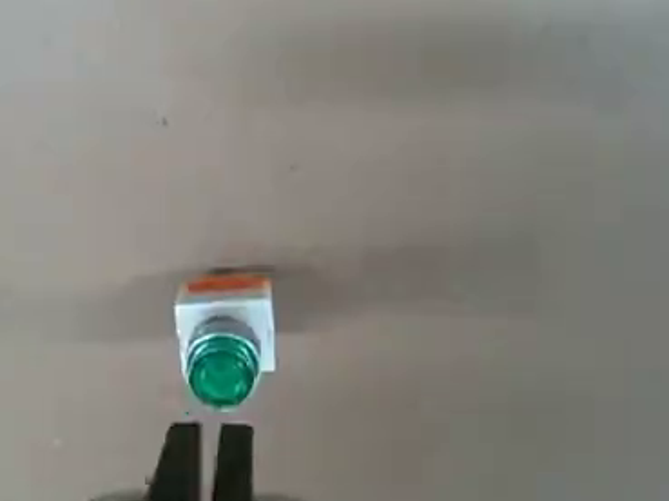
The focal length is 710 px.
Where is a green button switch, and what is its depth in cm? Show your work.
Position in the image: (220, 358)
Endpoints: (223, 333), (223, 409)
Size in pixels = 409 − 333 = 76 px
True size ≈ 2.6 cm
Depth = focal length × true size / size in pixels = 710 × 2.6 / 76 = 24.3 cm
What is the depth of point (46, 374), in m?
0.326
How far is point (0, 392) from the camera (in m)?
0.328
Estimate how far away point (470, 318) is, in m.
0.317
